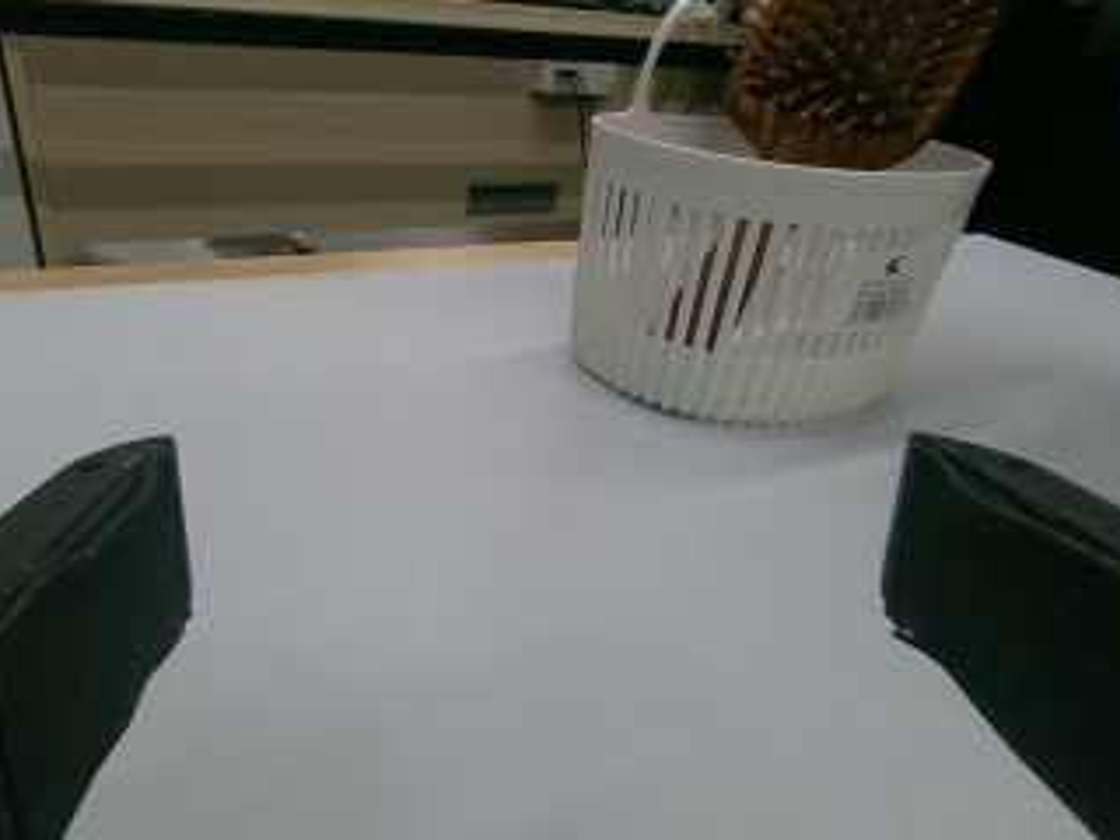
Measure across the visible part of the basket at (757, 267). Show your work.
Real size ~ 14.3 cm
Edge pixels: (590, 163), (913, 332)
Size in pixels = sqrt((913 - 590)**2 + (332 - 163)**2) = 365 px
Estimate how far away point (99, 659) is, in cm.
7.2
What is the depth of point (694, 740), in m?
0.171
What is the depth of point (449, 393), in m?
0.308
